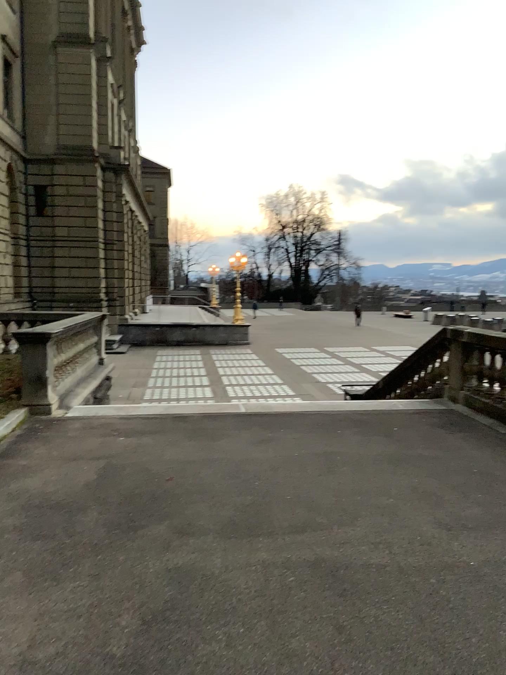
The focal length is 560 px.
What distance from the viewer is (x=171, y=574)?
10.4 ft

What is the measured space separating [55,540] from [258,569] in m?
1.33

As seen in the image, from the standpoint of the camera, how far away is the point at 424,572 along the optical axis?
128 inches

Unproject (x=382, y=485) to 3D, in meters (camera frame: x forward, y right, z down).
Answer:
(4.64, 1.08, 1.28)

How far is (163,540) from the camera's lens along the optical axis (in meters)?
3.59

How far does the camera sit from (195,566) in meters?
3.26

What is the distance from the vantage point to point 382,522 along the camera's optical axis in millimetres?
3922

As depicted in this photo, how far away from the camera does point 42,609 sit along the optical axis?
280 cm

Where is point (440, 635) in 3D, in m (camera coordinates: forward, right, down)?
(2.66, 0.89, 1.45)

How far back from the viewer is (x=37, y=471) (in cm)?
480

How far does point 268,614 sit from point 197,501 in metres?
1.54

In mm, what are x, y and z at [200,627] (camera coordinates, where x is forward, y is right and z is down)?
(2682, -248, 1425)

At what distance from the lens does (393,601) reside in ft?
9.61

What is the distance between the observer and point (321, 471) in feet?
16.3
